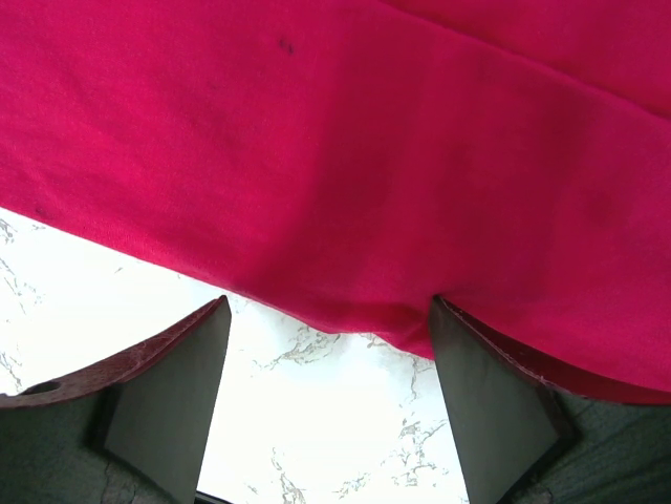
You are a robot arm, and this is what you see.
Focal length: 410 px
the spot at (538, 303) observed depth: 135 mm.
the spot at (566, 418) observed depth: 63 mm.
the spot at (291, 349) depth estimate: 172 mm.
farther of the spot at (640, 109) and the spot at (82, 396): The spot at (640, 109).
